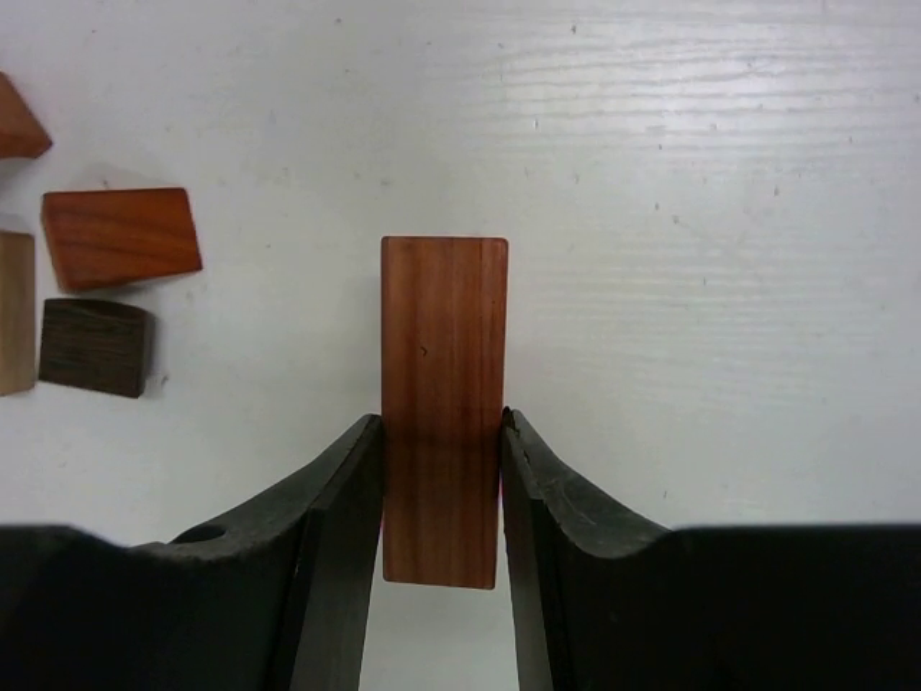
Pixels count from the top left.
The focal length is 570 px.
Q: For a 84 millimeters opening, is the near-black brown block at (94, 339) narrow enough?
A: yep
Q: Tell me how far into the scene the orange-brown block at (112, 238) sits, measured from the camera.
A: 186 millimeters
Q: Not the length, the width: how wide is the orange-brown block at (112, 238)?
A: 31 millimeters
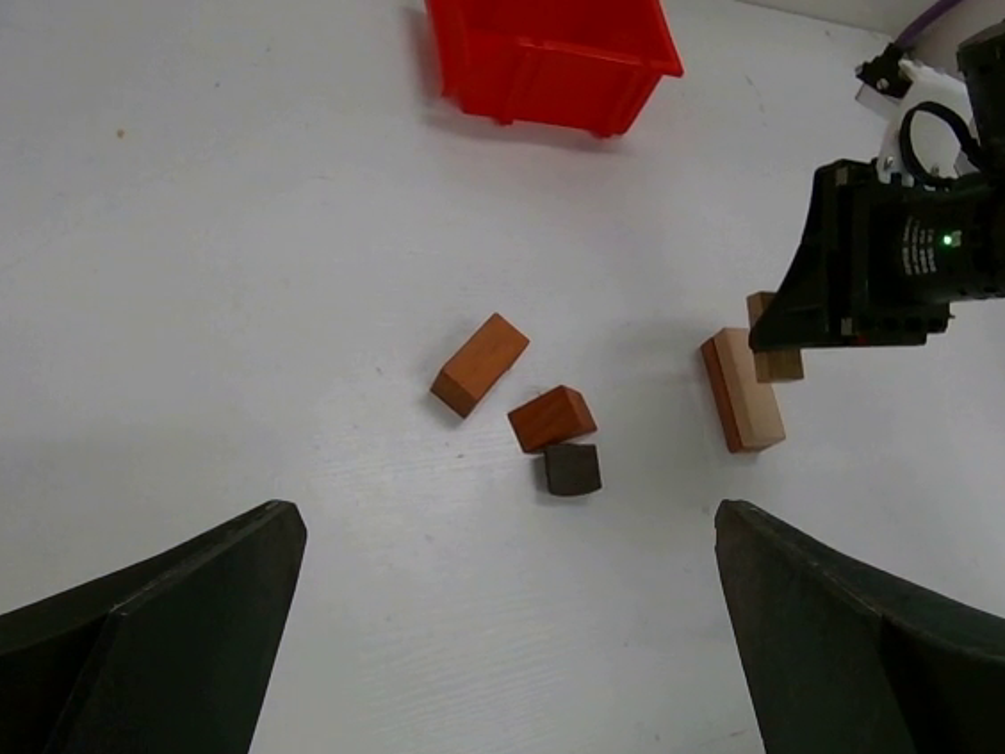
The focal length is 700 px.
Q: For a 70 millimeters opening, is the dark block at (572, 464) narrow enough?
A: yep
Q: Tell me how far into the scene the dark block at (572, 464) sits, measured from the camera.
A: 438 millimeters
